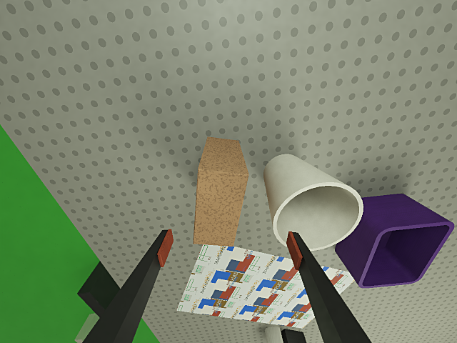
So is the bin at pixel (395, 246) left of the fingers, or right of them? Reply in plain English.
Right, no doubt.

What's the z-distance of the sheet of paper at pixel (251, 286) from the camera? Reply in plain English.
That's 31.8 cm.

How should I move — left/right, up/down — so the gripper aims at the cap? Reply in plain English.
Shift 9.8 cm to the right and 39.5 cm down.

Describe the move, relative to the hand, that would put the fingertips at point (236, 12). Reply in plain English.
Point (236, 12) is 0.4 cm to the right, 15.2 cm up and 9.8 cm forward.

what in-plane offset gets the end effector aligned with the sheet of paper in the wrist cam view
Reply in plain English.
You'd go 4.1 cm to the right and 23.8 cm down.

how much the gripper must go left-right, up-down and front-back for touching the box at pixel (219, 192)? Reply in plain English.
The box at pixel (219, 192) is 0.8 cm to the left, 2.7 cm up and 1.4 cm forward.

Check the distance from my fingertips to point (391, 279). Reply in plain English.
About 27.6 cm straight-line.

